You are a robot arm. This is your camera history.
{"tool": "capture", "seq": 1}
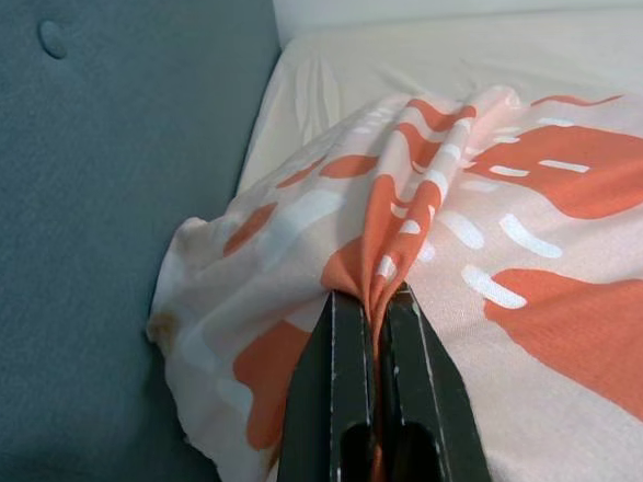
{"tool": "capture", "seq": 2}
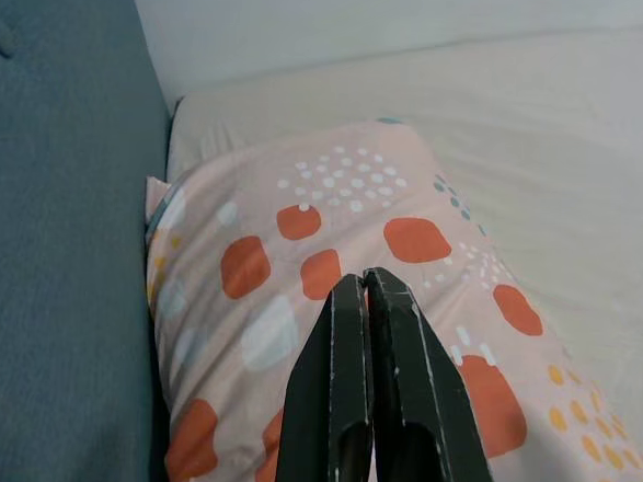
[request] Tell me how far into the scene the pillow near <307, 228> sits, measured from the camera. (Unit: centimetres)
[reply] 40.9 cm.
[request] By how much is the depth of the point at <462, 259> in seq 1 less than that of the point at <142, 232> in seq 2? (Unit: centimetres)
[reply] 34.5 cm.
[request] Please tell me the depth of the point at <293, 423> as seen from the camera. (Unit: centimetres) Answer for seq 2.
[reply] 6.8 cm.
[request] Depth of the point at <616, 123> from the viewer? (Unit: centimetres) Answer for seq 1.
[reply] 18.2 cm.
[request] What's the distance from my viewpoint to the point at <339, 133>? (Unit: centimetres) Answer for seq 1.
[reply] 19.3 cm.
